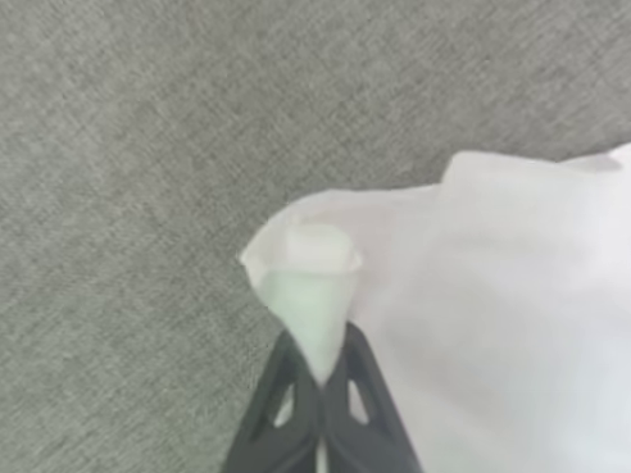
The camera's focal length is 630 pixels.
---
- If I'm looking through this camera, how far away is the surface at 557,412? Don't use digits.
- five inches
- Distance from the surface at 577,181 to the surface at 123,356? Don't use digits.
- four inches
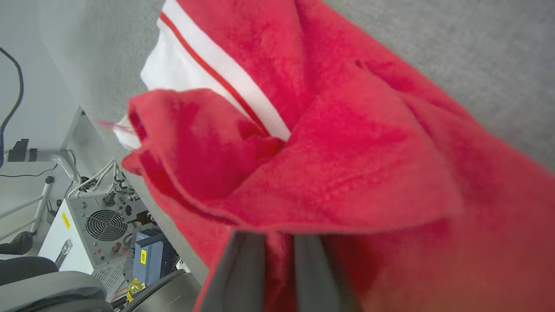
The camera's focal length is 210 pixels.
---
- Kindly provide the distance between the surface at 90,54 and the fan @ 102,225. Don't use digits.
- twenty-nine inches
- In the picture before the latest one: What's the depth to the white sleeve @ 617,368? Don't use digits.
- five inches
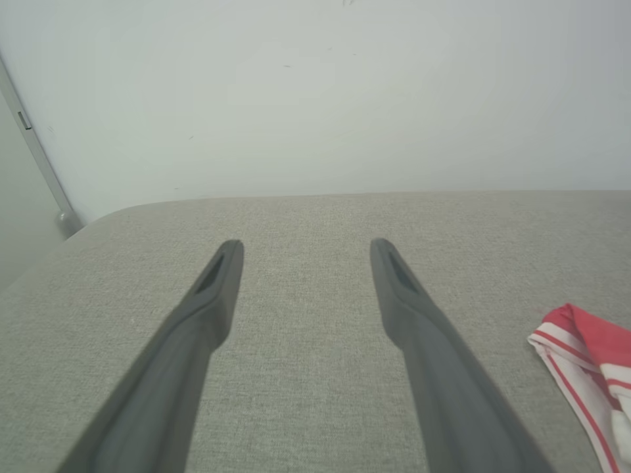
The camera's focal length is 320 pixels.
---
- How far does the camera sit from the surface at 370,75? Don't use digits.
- twenty-two inches
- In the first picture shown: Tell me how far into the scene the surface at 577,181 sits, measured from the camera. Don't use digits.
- five inches
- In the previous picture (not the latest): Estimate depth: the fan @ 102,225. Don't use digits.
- twenty-eight inches
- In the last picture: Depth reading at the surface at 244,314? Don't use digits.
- eleven inches
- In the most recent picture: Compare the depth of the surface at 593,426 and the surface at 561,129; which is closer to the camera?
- the surface at 593,426
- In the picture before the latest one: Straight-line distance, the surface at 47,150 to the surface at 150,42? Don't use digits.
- sixty inches
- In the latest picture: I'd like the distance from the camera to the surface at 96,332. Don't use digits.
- eleven inches
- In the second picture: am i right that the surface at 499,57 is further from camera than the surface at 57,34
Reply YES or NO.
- NO
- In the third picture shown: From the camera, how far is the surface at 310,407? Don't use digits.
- eight inches
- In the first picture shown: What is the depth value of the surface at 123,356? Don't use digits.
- six inches
